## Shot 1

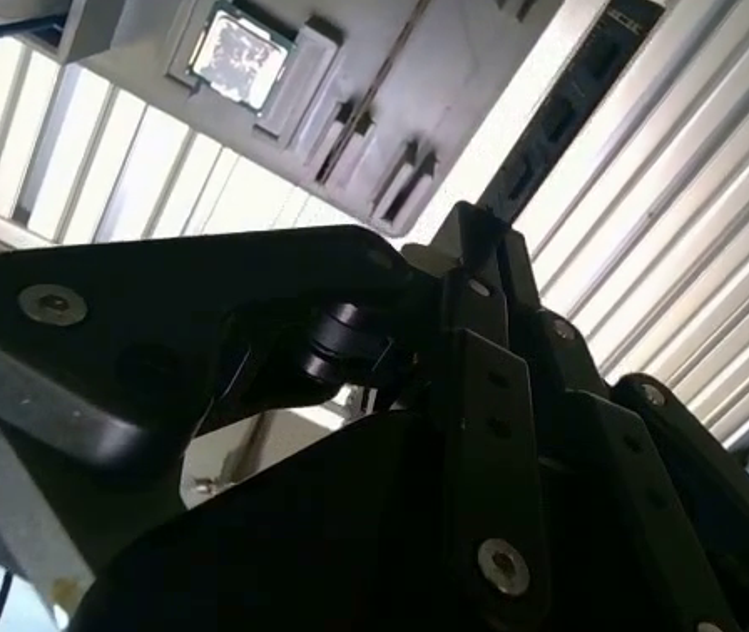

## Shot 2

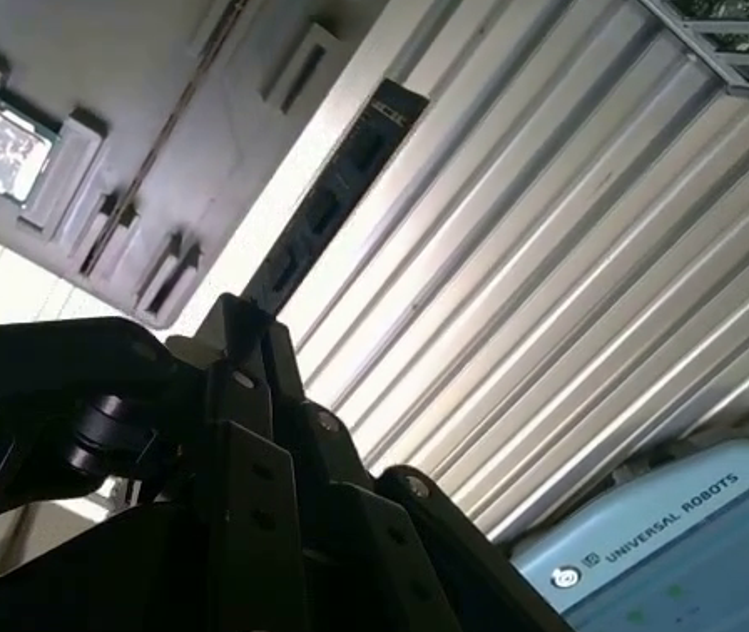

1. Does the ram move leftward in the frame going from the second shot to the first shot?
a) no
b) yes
a
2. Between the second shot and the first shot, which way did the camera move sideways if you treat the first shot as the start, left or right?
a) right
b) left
a
